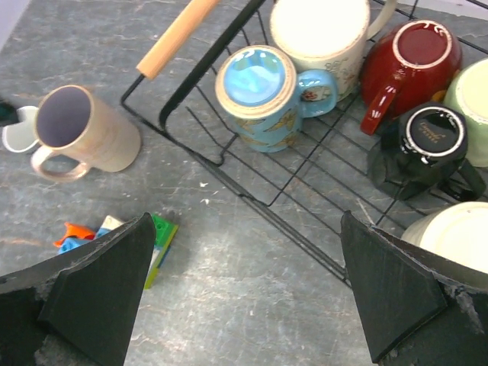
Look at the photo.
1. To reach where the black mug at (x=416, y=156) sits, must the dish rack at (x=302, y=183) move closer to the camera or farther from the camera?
Closer.
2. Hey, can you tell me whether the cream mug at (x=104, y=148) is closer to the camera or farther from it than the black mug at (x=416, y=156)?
Farther.
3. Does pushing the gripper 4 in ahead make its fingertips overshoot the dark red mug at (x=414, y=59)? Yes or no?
No.
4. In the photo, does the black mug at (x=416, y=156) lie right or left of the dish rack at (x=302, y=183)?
Right.
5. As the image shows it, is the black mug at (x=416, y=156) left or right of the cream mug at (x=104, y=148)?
Right.
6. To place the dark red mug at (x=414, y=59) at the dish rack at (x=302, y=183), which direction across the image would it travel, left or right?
Left.
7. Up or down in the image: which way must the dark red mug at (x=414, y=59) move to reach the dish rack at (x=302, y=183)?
Down.
